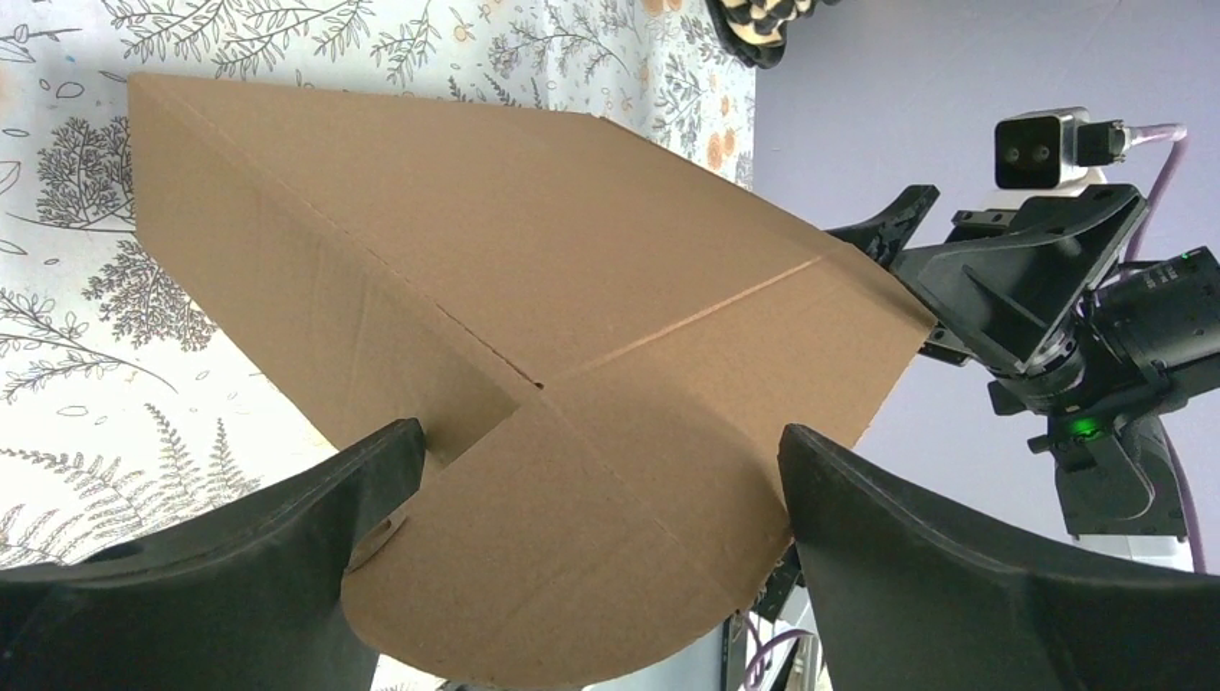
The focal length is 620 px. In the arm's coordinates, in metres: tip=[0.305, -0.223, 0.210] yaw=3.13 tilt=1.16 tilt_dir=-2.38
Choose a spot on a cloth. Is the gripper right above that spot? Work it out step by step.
Cloth: at (141, 411)
Spot straight below the gripper: (604, 429)
Offset right in the picture ≈ -0.019 m
Offset up in the picture ≈ -0.021 m (measured in the arm's xy plane; from this camera angle, the point appears above the landing spot)
Picture right, in the arm's axes = (cos(yaw), sin(yaw)) = (cos(3.13), sin(3.13)) = (-1.000, 0.012)
Picture up, in the arm's axes = (-sin(yaw), cos(yaw)) = (-0.012, -1.000)
Move = offset right × picture right + offset up × picture up = -0.019 × (-1.000, 0.012) + (-0.021) × (-0.012, -1.000) = (0.019, 0.021) m
Target = tip + move = (0.305, -0.223) + (0.019, 0.021) = (0.324, -0.202) m
Distance to move = √(0.019² + 0.021²) = 0.028 m
Lined up (within 0.02 m)? 0.028 ≥ 0.02, so no
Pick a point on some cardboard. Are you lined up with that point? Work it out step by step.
Cardboard: at (476, 269)
Spot straight below the gripper: (604, 429)
Offset right in the picture ≈ 0.000 m
Offset up in the picture ≈ 0.037 m
Picture right, in the arm's axes = (cos(yaw), sin(yaw)) = (cos(3.13), sin(3.13)) = (-1.000, 0.012)
Picture up, in the arm's axes = (-sin(yaw), cos(yaw)) = (-0.012, -1.000)
Move = offset right × picture right + offset up × picture up = 0.000 × (-1.000, 0.012) + 0.037 × (-0.012, -1.000) = (0.000, -0.037) m
Target = tip + move = (0.305, -0.223) + (0.000, -0.037) = (0.305, -0.260) m
Distance to move = √(0.000² + (-0.037)²) = 0.037 m
Lined up (within 0.02 m)? 0.037 ≥ 0.02, so no
